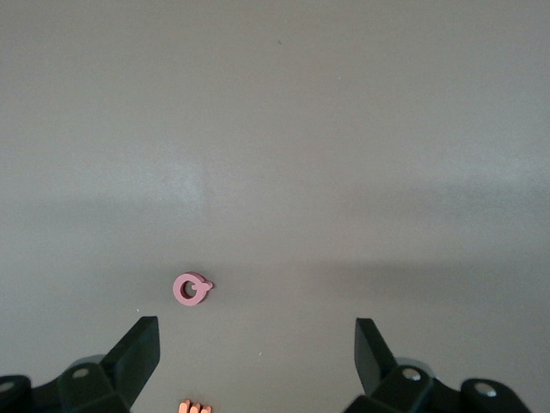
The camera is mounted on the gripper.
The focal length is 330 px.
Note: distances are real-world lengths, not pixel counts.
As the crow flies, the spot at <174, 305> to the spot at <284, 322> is 11.7cm.
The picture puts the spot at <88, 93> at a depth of 34.5cm.
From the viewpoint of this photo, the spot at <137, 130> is 34.0cm away.
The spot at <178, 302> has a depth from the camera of 34.4cm.
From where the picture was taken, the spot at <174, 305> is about 34.5cm away.
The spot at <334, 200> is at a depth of 31.7cm.
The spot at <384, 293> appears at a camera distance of 31.5cm.
